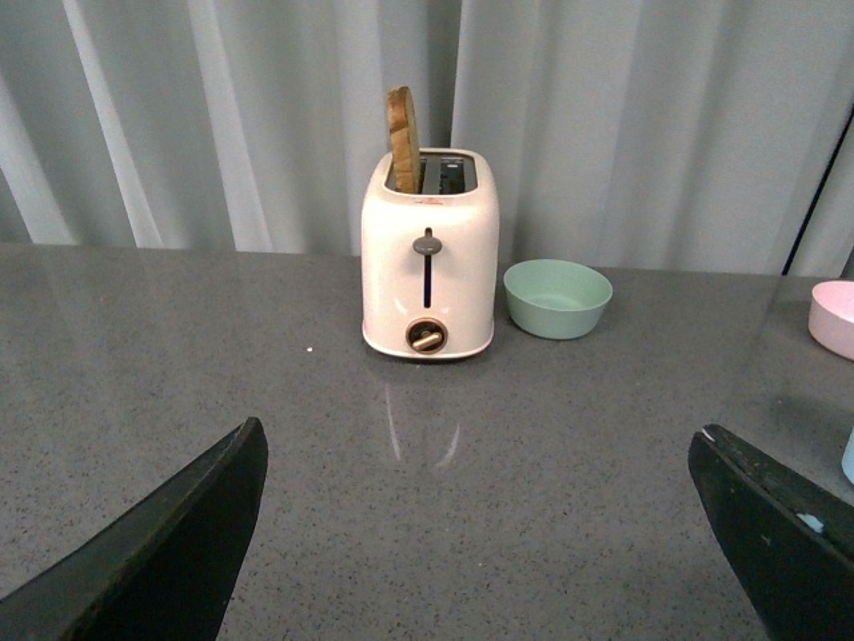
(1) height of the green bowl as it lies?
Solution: about 45 mm
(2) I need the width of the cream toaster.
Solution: about 122 mm
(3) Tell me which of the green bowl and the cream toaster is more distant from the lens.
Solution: the green bowl
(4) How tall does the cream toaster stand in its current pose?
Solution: about 167 mm
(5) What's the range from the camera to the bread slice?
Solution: about 485 mm
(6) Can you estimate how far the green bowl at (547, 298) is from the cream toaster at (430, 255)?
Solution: about 243 mm
